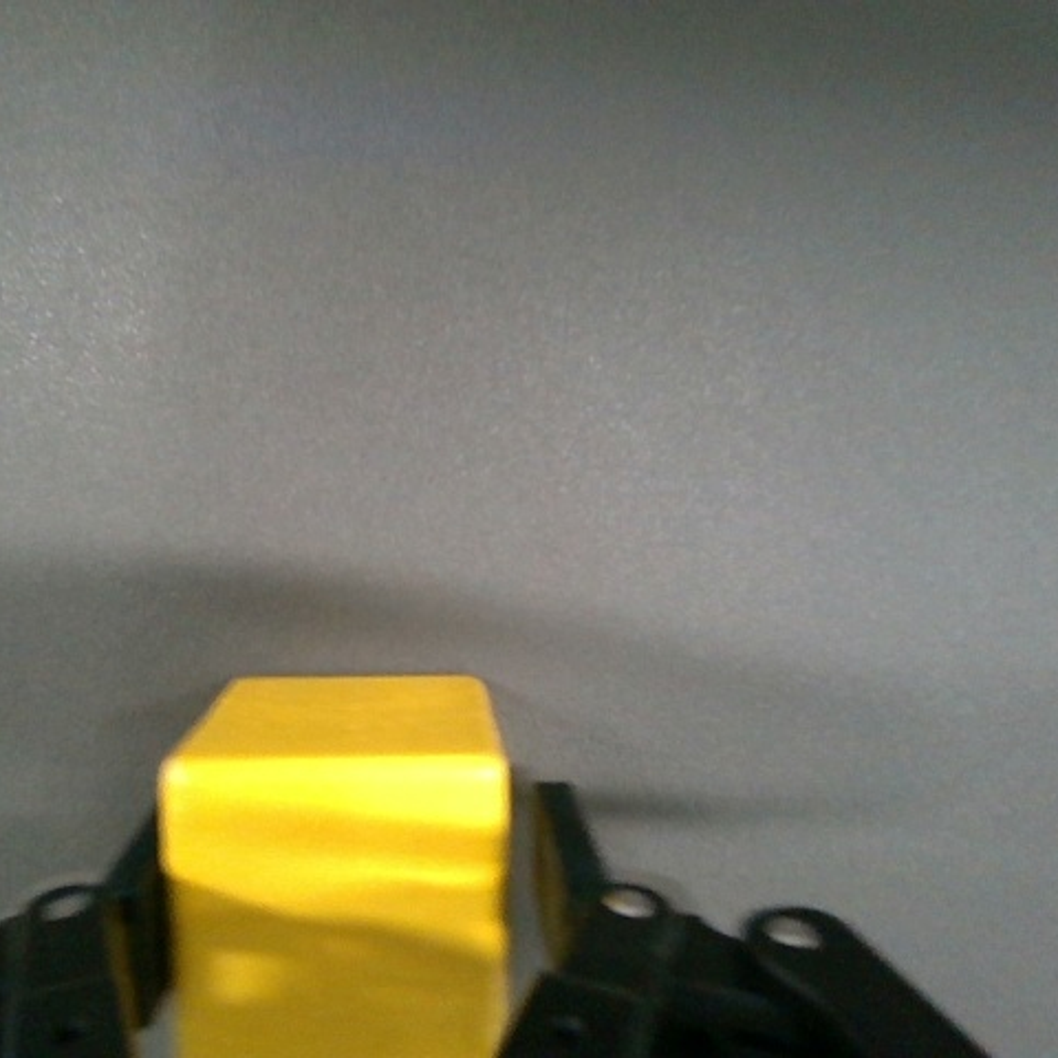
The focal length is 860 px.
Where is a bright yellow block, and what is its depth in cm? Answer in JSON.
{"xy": [340, 847], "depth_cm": 12.2}
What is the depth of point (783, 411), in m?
0.168
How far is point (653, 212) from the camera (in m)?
0.166
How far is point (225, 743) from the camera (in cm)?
13.0
